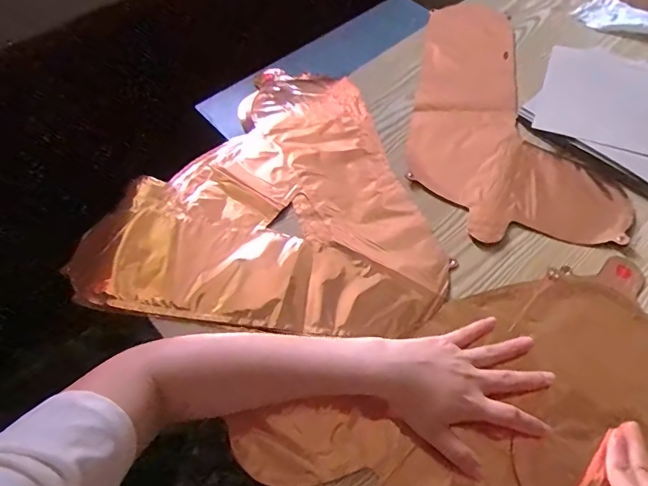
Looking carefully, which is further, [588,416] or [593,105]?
[593,105]

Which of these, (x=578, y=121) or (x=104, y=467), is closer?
(x=104, y=467)

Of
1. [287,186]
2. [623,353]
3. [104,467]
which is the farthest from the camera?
[287,186]

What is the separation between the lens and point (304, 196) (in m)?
0.571

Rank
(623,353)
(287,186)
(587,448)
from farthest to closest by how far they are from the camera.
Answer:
(287,186) > (623,353) > (587,448)

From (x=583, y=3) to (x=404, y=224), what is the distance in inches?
19.94

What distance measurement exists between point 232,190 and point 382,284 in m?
0.213

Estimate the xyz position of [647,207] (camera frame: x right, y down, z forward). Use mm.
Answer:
(361, -40, 541)

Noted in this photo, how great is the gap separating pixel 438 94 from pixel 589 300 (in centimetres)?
32.9

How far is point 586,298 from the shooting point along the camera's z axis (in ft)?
1.610

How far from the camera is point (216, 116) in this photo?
695 mm

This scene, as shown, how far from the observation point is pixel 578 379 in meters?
0.452

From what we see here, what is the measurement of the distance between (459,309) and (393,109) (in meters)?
0.293

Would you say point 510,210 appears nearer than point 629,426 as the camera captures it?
No

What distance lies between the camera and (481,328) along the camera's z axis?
468mm

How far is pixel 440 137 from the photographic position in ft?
2.024

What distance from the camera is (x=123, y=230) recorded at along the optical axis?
1.824 ft

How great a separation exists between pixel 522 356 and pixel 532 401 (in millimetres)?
47

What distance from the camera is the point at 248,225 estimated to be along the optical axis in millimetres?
552

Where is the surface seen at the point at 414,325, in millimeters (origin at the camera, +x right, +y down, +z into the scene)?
(91, 82, 486)

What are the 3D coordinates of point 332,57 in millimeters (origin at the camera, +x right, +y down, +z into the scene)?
(14, -291, 763)

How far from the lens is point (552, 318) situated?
0.484 m

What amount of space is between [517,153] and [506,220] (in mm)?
106
